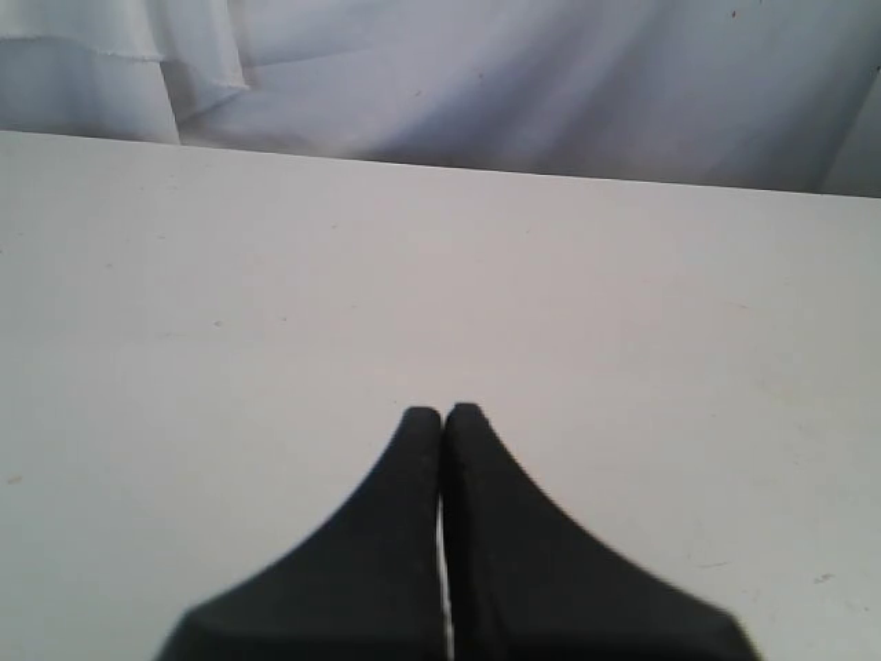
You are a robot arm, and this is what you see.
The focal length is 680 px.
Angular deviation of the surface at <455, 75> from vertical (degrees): 5
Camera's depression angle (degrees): 36
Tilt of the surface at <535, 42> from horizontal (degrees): 84
